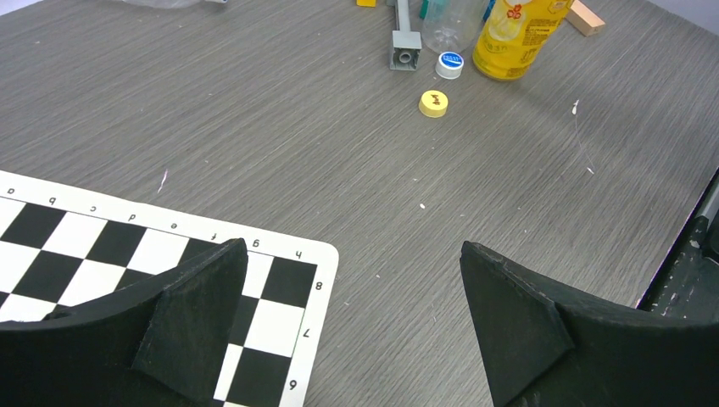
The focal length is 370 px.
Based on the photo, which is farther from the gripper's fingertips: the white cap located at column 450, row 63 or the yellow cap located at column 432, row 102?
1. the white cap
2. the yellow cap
1. the white cap
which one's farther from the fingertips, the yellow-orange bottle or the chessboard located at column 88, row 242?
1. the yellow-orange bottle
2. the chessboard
1. the yellow-orange bottle
